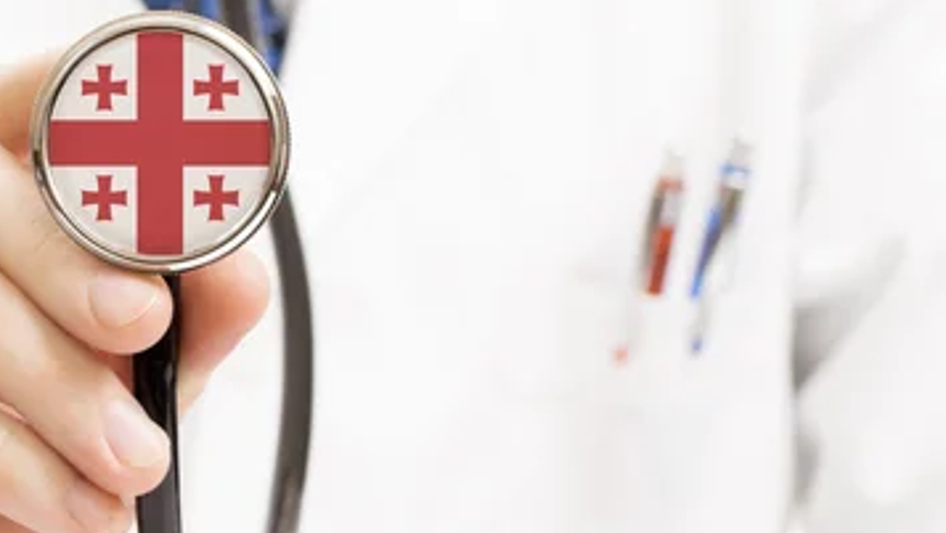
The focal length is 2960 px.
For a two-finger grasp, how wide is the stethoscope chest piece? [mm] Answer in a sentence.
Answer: I'd say 46 mm.
